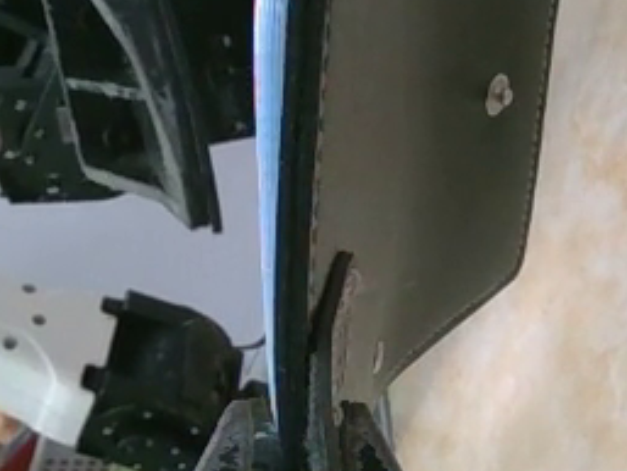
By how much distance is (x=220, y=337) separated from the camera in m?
0.57

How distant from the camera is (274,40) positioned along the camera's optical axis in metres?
0.12

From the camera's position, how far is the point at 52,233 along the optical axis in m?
0.86

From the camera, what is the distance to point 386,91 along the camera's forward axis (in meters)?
0.15

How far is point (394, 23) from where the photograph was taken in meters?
0.14

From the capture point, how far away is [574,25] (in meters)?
0.48

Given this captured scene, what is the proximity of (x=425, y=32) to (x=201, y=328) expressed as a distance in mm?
420

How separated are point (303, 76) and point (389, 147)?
32 mm

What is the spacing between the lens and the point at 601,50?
17.32 inches

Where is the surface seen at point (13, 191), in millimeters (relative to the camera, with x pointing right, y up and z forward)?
(-114, 16, 405)

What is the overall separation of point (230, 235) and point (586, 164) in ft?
1.58

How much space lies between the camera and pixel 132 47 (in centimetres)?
22.6

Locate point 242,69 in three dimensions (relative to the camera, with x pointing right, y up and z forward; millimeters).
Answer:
(-19, 44, 283)

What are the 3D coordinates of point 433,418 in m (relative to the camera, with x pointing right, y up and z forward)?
(0.057, -0.087, 0.498)

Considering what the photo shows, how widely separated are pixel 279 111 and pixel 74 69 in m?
0.16

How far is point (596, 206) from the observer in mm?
402
